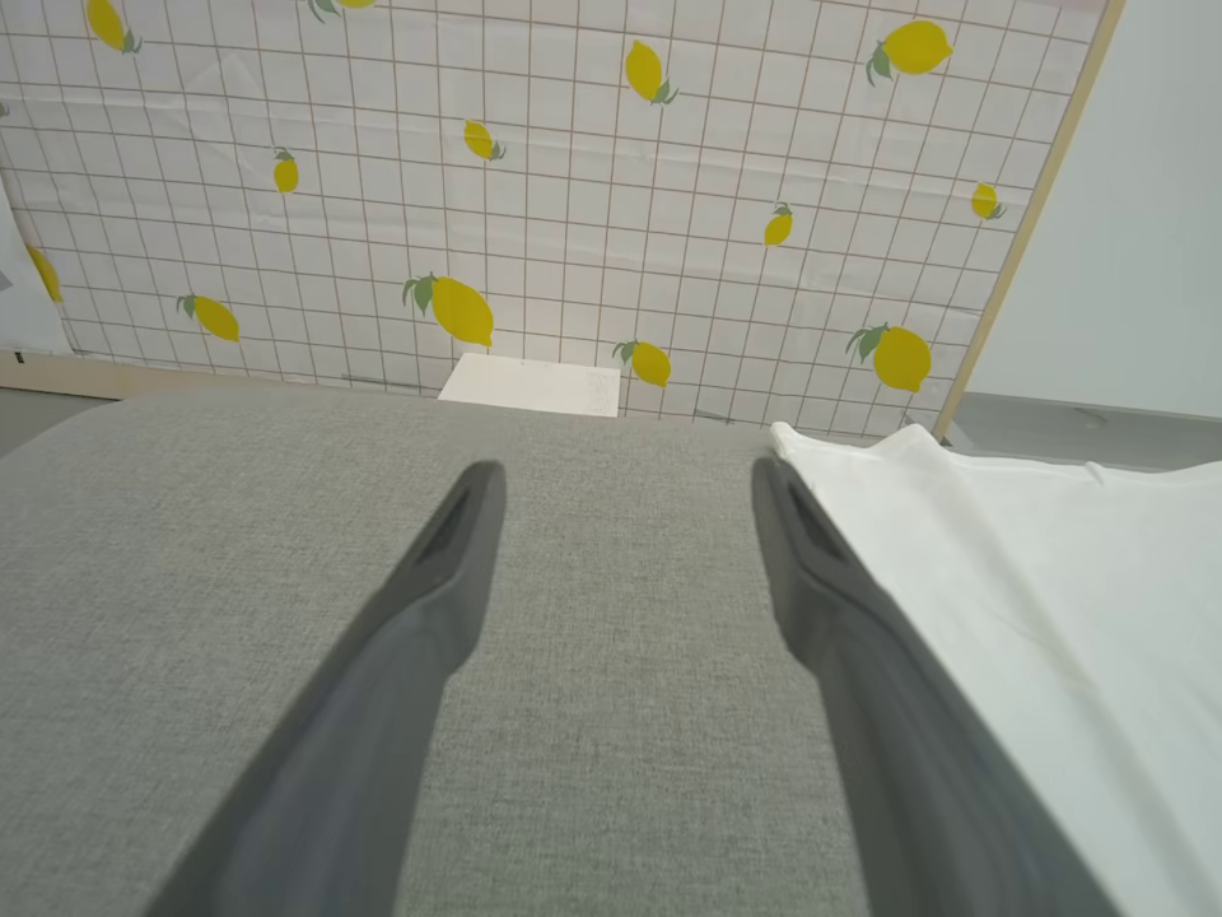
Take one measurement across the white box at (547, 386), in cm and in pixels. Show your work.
Physical size ≈ 22.3 cm
Endpoints: (449, 375), (619, 394)
Size in pixels = √((619 - 449)² + (394 - 375)²) = 171 px
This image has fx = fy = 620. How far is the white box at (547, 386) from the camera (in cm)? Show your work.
Depth = focal length · physical size / size in pixels = 620 · 22.3 / 171 = 80.9 cm
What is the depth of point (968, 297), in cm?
78.7
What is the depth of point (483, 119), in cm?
70.2
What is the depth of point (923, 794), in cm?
5.8
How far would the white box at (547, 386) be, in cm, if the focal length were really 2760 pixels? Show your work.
Depth = focal length · physical size / size in pixels = 2760 · 22.3 / 171 = 359.9 cm
